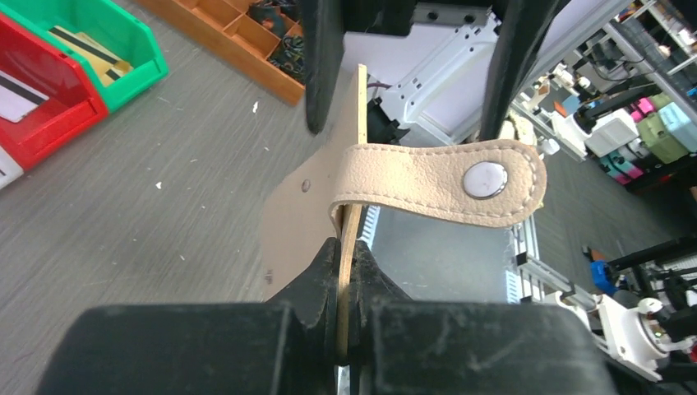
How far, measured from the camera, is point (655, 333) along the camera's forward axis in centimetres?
83.8

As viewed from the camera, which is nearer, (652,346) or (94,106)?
(94,106)

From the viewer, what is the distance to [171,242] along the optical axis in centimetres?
44.3

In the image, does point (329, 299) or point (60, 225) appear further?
point (60, 225)

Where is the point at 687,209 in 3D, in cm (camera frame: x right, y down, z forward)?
(474.7, 13.4, 491.8)

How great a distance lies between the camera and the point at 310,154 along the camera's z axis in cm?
64.6

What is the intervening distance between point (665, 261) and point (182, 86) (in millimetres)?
4288

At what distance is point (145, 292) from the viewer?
400mm

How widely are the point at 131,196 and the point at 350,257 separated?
43.0cm

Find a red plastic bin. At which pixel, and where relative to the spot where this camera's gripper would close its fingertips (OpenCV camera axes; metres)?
(50, 131), offset (-0.329, -0.094, 0.242)

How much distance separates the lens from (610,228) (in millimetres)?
3719

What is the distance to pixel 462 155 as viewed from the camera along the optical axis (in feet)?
0.32

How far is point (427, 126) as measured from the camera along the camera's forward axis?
2.979 ft

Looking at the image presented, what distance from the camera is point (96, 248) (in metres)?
0.40

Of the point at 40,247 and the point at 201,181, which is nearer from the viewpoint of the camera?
the point at 40,247

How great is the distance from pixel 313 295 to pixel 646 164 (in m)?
5.64

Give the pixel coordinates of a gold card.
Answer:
(87, 52)

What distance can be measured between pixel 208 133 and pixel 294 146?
0.487 ft

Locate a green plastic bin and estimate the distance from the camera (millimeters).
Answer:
(131, 78), 476 millimeters

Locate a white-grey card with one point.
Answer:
(15, 97)

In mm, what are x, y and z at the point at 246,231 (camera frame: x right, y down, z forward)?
(-144, 45, 504)
